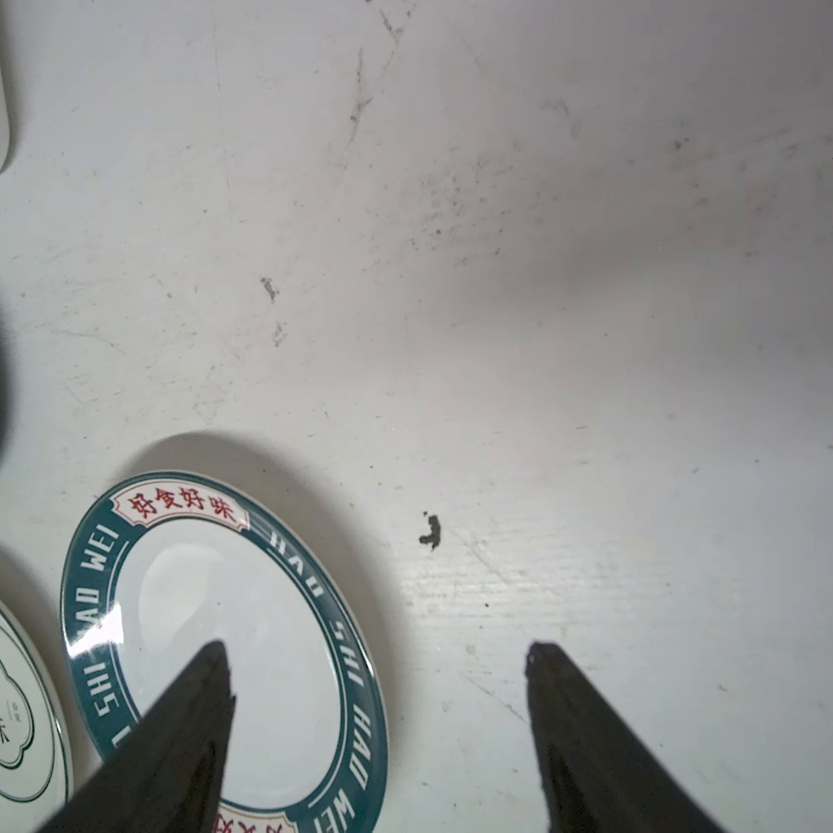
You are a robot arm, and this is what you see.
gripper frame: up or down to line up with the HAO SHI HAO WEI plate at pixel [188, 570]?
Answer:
Down
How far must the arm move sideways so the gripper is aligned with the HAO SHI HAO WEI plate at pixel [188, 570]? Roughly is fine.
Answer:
88 millimetres left
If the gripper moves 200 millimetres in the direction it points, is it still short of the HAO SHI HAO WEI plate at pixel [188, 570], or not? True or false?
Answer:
False
